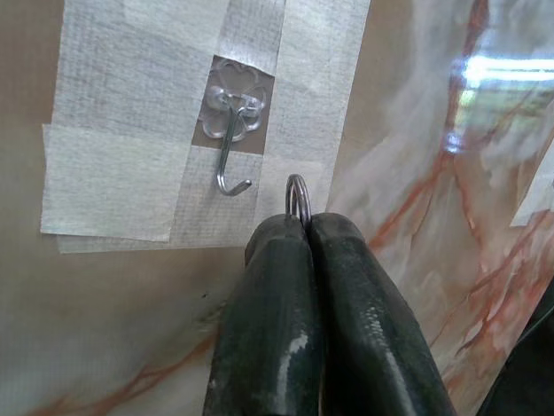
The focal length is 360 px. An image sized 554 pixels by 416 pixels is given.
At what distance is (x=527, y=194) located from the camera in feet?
0.86

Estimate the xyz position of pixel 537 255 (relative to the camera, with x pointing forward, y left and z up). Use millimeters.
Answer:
(330, -242, -44)

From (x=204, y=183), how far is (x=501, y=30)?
166 mm

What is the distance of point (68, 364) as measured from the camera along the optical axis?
10.6cm

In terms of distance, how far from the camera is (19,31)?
7.4 cm

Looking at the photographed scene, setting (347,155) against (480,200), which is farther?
(480,200)

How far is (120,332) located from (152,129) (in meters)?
0.06

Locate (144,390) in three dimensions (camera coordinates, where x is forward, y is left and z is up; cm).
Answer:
(12.6, 4.7, -6.4)

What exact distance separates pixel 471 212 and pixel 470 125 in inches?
2.40

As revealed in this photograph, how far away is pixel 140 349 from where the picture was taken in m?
0.12

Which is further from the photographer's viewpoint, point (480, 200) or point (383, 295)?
point (480, 200)

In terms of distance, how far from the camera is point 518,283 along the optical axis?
1.076 feet

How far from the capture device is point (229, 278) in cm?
12.9

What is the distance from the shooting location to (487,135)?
201mm

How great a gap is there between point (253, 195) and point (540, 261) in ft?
1.13

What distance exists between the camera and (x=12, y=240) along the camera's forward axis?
8.6cm

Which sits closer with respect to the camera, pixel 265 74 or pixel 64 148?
pixel 64 148
